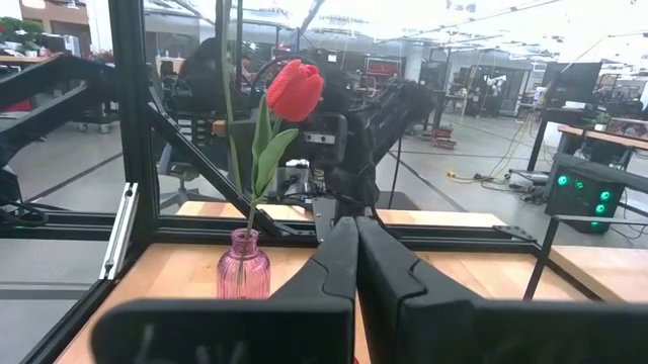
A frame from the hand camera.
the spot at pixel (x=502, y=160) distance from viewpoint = 437 centimeters.
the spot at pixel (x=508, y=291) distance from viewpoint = 51 centimeters.
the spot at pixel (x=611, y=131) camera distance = 291 centimeters.
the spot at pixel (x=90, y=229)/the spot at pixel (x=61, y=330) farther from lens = The spot at pixel (x=90, y=229).
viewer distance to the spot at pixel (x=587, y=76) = 319 centimeters.
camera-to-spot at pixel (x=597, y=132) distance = 286 centimeters.
